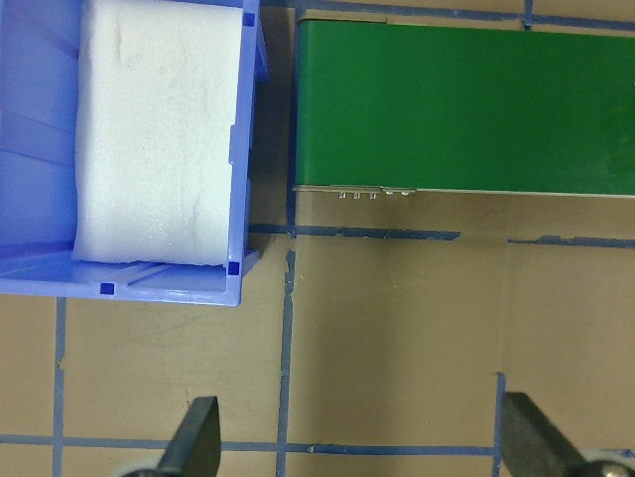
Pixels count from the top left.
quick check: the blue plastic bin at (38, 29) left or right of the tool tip Hmm, left.
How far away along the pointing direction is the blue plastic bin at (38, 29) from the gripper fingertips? Looks like 24.8 centimeters.
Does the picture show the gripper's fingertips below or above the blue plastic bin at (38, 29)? In the picture, the gripper's fingertips are below the blue plastic bin at (38, 29).
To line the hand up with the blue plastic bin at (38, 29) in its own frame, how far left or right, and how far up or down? You'd move 25.2 centimeters to the left and 20.8 centimeters up.
